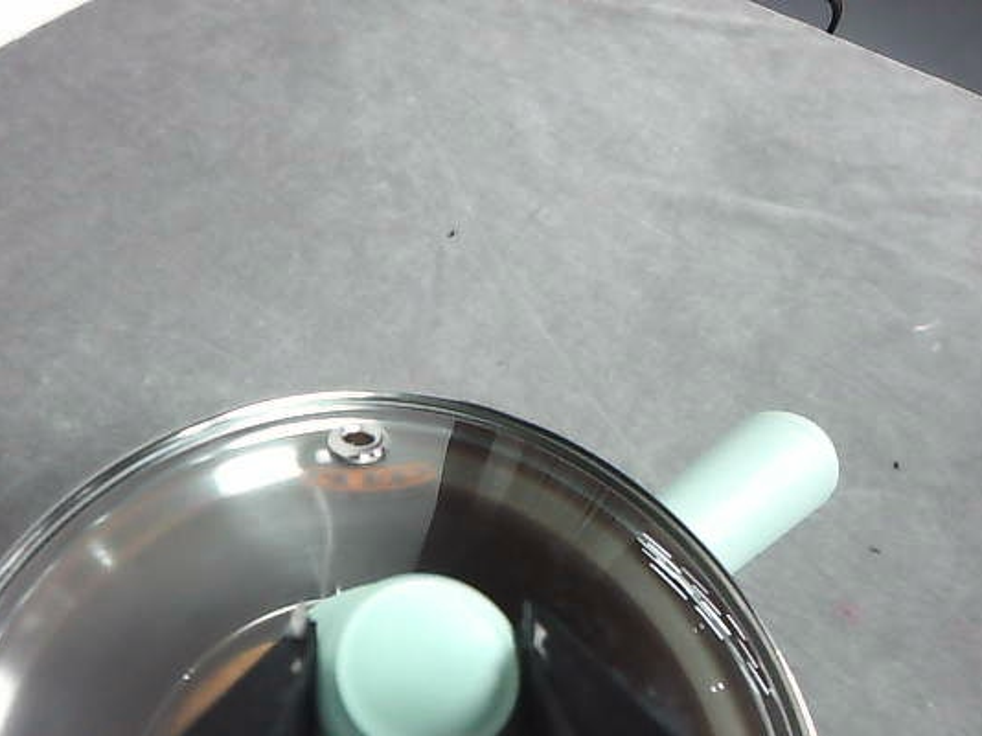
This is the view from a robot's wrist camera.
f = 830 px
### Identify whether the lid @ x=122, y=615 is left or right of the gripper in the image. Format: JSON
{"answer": "left"}

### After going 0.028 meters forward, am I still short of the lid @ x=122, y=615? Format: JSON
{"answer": true}

